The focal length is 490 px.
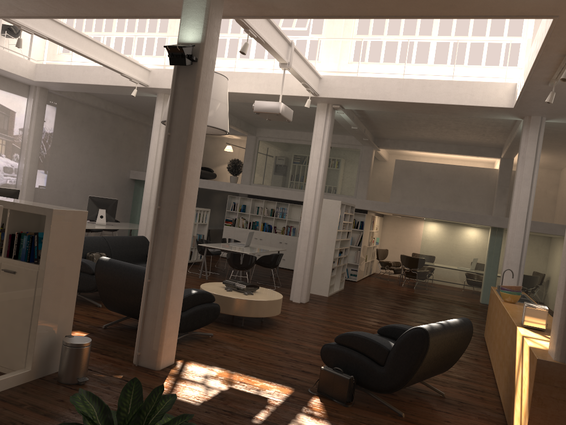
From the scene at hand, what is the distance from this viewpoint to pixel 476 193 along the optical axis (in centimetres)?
1743

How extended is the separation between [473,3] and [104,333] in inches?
268

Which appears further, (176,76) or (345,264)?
(345,264)

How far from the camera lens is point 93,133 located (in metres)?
18.3

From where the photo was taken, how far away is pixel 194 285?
12545mm

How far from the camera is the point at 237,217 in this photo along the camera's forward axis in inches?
764

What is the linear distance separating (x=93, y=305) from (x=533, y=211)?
57.3 ft

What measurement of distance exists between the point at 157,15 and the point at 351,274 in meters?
12.5

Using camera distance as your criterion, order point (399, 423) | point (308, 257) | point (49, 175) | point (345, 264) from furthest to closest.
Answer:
point (49, 175) > point (345, 264) > point (308, 257) > point (399, 423)

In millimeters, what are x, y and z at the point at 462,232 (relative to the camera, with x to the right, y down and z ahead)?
(6052, 662, 16540)

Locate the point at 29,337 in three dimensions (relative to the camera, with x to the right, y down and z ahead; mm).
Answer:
(-2808, 1384, 5419)

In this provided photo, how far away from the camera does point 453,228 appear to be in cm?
1664

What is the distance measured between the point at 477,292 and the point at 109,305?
41.5 ft

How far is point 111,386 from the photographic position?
556 centimetres

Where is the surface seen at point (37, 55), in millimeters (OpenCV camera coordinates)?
(-7800, -5003, 15596)

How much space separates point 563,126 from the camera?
12.5 m

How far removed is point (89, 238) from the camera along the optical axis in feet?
33.6

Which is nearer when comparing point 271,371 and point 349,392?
point 349,392

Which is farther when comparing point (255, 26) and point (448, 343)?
point (255, 26)

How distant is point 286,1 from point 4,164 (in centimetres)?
1213

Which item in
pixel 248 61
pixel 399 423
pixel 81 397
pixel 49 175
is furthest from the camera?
pixel 49 175

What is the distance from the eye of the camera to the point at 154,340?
6261 mm

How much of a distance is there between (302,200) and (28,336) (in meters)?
13.2
